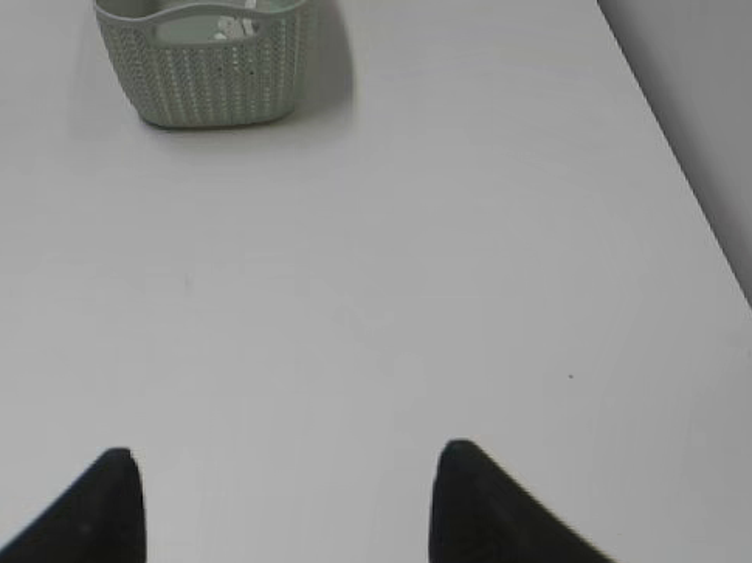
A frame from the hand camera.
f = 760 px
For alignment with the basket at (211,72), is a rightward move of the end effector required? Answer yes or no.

No

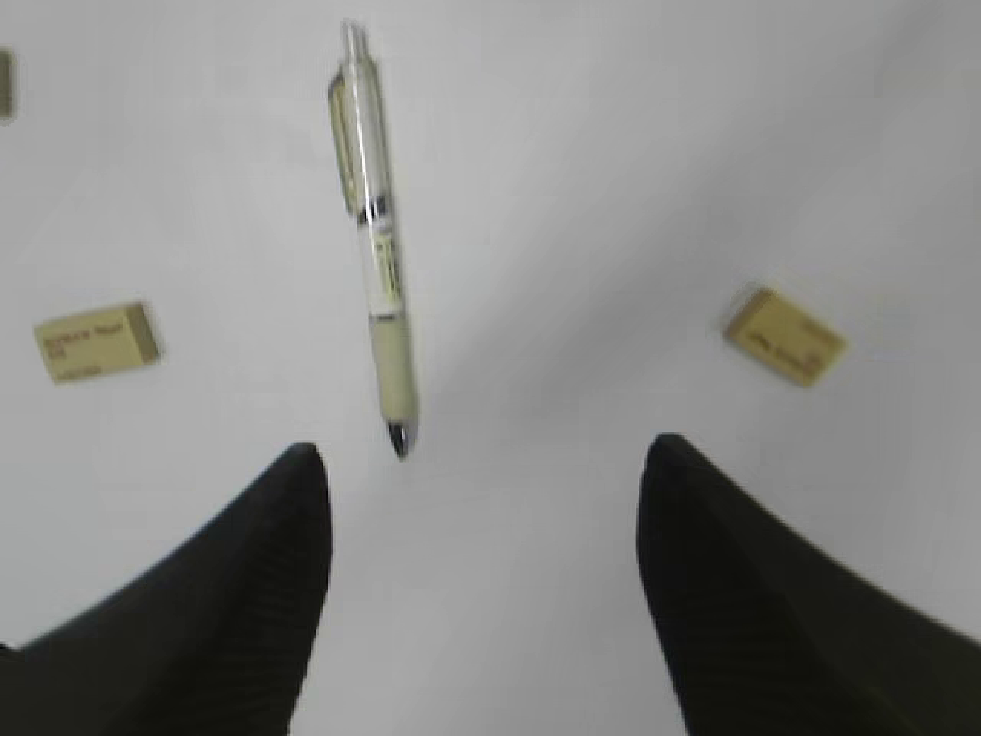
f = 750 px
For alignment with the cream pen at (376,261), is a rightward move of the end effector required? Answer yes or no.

No

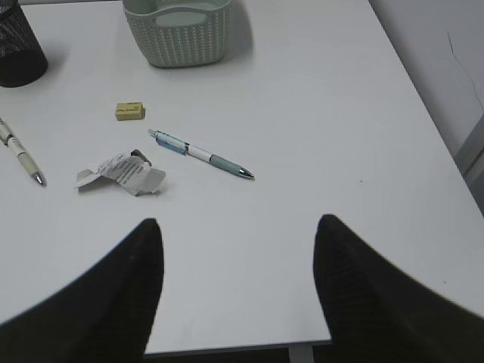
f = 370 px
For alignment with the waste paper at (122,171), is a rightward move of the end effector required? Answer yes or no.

No

